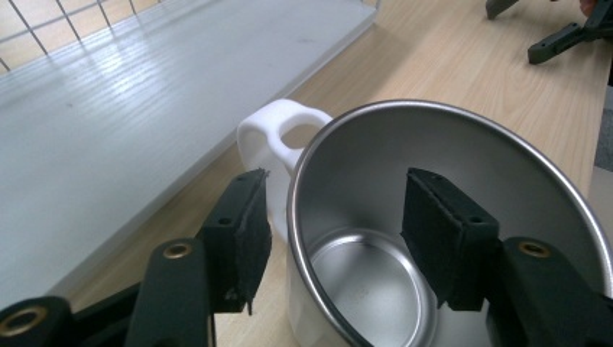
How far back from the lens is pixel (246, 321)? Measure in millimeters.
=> 156 millimetres
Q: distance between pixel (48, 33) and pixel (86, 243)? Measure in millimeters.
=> 198 millimetres
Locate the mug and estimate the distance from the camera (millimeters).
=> (362, 266), 174 millimetres
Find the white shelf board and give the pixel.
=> (109, 109)
